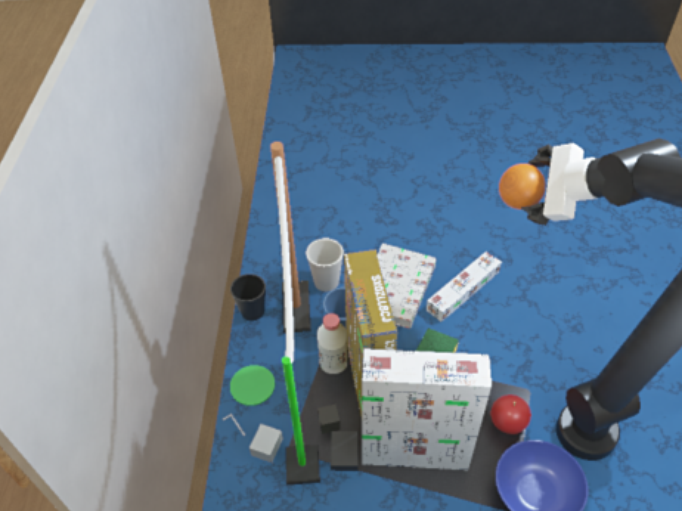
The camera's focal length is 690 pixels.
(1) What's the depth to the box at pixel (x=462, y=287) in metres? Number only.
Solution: 1.46
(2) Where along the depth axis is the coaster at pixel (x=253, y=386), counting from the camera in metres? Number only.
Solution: 1.35
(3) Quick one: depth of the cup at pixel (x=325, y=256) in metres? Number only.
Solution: 1.51
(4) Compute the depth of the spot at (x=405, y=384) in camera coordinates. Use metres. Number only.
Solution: 1.02
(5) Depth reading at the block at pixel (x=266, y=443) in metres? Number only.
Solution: 1.24
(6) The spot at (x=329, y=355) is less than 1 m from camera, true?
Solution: nope
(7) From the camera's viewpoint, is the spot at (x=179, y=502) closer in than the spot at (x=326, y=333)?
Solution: nope
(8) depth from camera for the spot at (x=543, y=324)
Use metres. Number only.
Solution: 1.44
